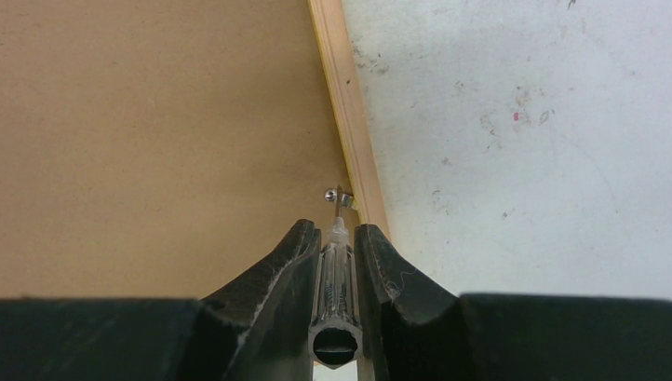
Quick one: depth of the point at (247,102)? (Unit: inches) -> Approx. 8.4 inches.
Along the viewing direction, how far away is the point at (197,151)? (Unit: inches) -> Approx. 8.5 inches.
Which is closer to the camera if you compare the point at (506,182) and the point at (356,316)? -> The point at (356,316).
